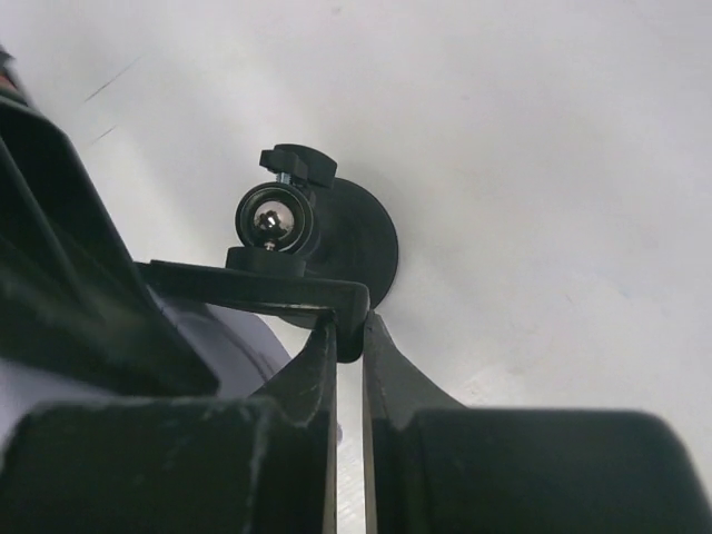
Operator: Camera-to-surface at 363,488 range, in millimeters? A rough figure will do. Spell it out.
Robot: three hundred eight millimetres
Operator: The surface at 340,155 is further than the surface at 79,465 by how much, in millimeters? A rough figure will do. Spell it out.
Robot: three hundred thirteen millimetres
Operator: does the surface at 392,319 sit closer to the lens than the surface at 158,362 does
Robot: no
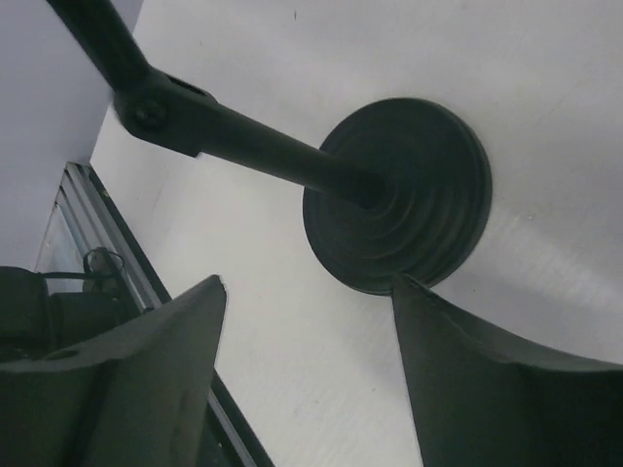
Operator: Camera-to-surface at 18,324 range, in millimeters? A rough figure will do. Spell it out.
Robot: three hundred twenty-one millimetres
Operator: The surface at 368,174 is further than the surface at 195,362 by how much, in millimeters? A rough figure will do. Spell it out.
Robot: ninety-five millimetres
Operator: does the surface at 26,308 sit closer to the lens than the surface at 336,414 does
Robot: no
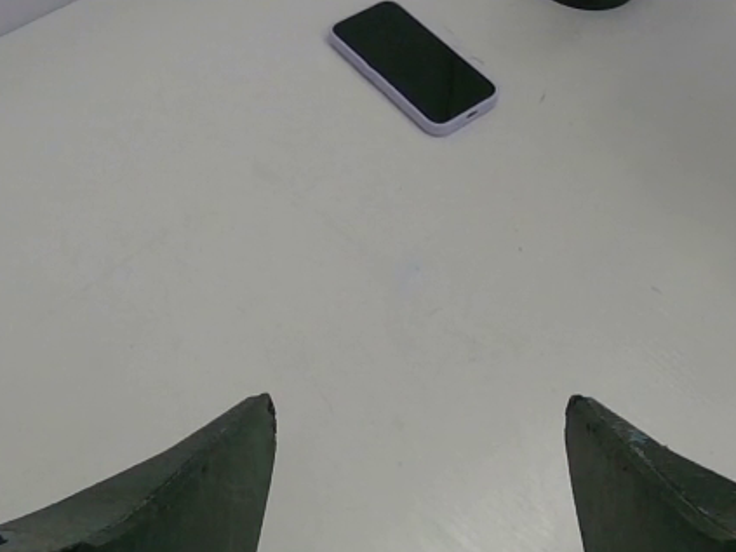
Operator: Camera-to-surface at 86,159 range, in millimeters? A rough figure will do. Spell it out.
Robot: five hundred thirty-one millimetres
Operator: The surface at 249,222 is further than the surface at 230,469 by how much, in millimeters? A rough figure will do. Spell it out.
Robot: three hundred eighty-six millimetres
Operator: does the surface at 522,246 sit closer to the lens than the surface at 181,397 does
Robot: no
